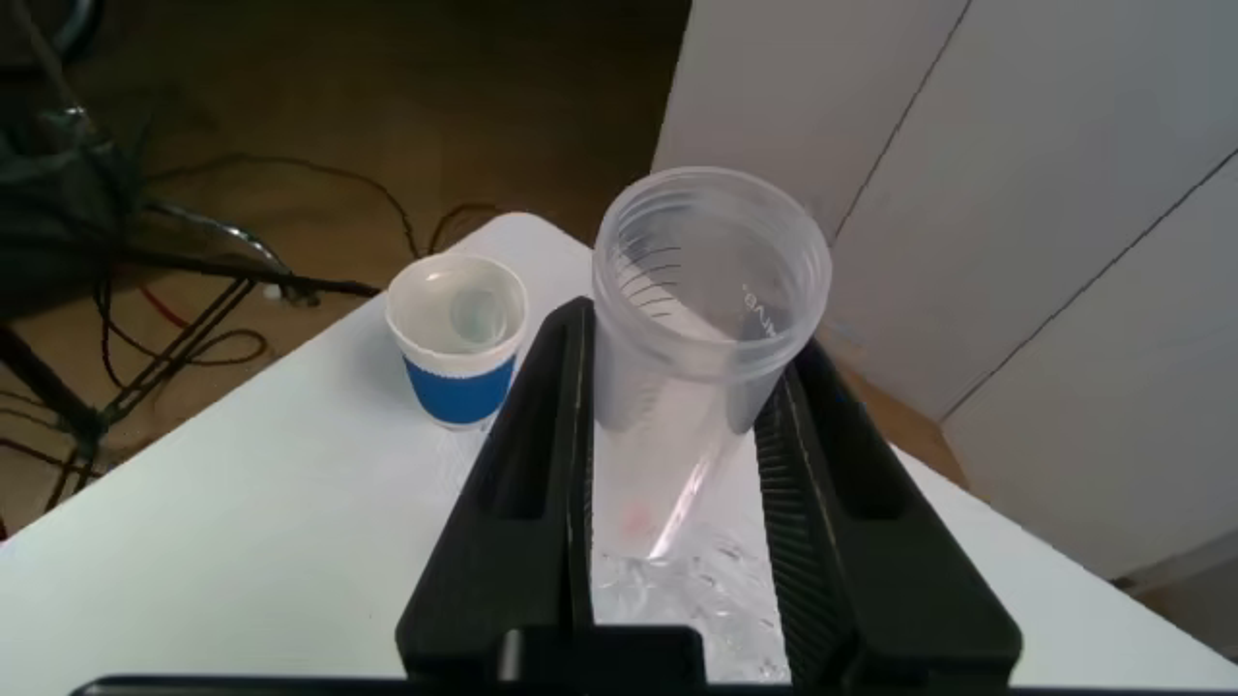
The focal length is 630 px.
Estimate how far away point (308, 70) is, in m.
1.949
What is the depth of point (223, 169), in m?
1.630
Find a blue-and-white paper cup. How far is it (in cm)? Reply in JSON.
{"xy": [457, 298], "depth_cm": 35.2}
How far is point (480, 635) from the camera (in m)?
0.064
